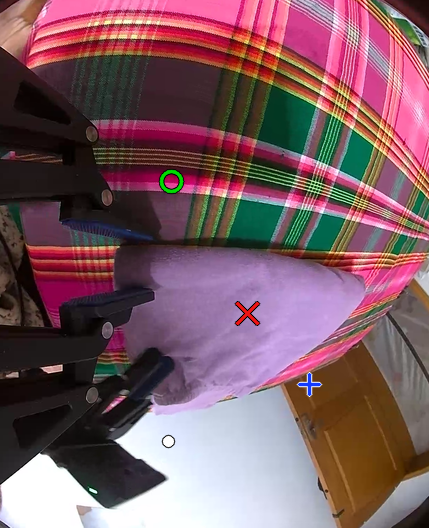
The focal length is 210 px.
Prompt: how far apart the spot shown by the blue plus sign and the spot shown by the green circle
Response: 1.451 m.

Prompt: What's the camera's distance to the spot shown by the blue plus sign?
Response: 1.126 m.

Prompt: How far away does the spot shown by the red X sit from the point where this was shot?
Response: 0.172 m.

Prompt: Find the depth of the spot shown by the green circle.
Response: 0.111 m.

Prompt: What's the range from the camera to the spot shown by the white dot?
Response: 0.919 m.

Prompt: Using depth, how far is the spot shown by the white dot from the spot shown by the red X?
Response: 1.284 m.

